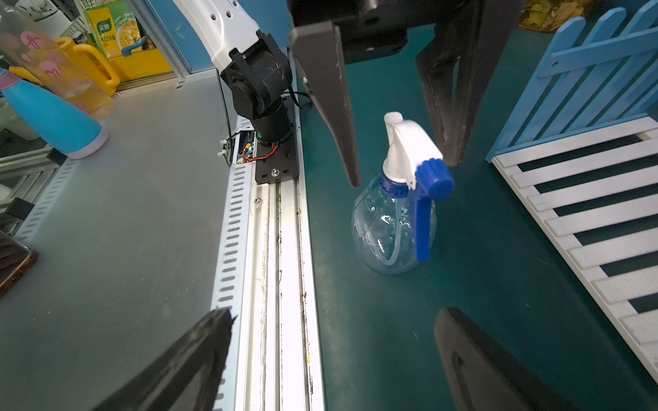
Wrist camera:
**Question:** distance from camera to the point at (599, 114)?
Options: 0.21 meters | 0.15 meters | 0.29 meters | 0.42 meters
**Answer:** 0.29 meters

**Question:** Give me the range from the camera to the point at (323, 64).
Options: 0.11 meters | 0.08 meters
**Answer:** 0.11 meters

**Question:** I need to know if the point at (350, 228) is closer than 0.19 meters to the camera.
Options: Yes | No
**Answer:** No

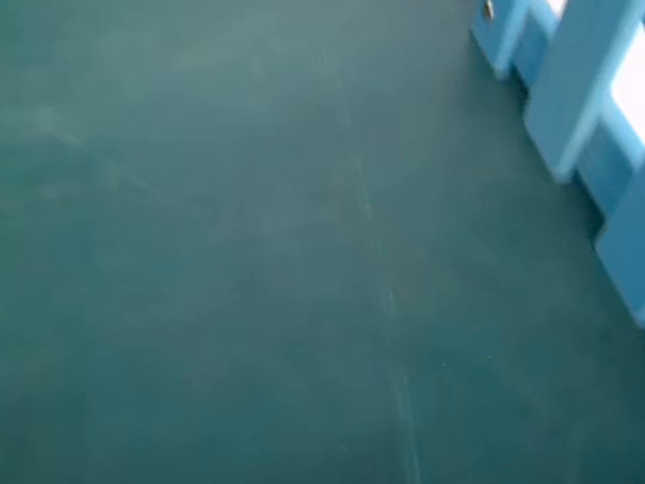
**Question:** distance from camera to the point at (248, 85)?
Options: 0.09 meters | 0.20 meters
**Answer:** 0.20 meters

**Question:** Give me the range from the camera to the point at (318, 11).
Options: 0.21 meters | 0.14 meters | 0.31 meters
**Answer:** 0.21 meters

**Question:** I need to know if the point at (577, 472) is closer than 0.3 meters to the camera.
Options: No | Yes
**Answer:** Yes

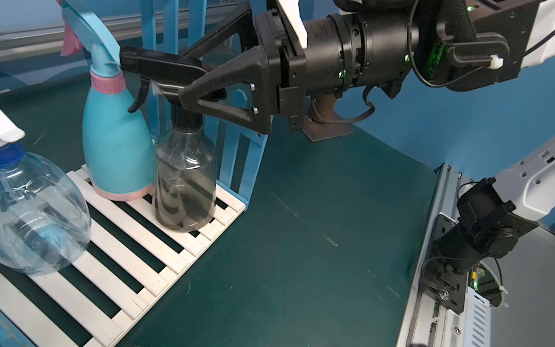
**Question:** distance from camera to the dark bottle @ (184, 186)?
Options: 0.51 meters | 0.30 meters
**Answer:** 0.30 meters

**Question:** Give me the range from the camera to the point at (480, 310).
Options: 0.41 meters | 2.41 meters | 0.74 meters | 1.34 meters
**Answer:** 0.41 meters

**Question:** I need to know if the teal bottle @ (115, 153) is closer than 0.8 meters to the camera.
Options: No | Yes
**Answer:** Yes

